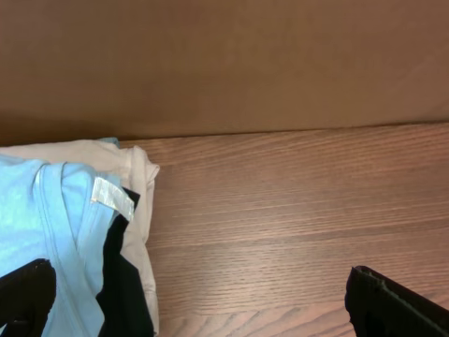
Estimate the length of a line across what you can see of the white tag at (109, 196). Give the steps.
Actual size ≈ 4.3 cm
Edge pixels: (94, 188), (133, 209)
Size in the image = √((133 − 94)² + (209 − 188)²) = 44 px
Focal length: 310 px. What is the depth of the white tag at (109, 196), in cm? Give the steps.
Distance from the camera = focal length × actual size / size in the image = 310 × 4.3 / 44 = 30.3 cm
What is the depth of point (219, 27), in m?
0.264
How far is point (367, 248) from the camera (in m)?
0.428
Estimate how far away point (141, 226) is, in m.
0.364
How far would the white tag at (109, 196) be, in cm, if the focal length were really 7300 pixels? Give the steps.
Distance from the camera = focal length × actual size / size in the image = 7300 × 4.3 / 44 = 713.4 cm
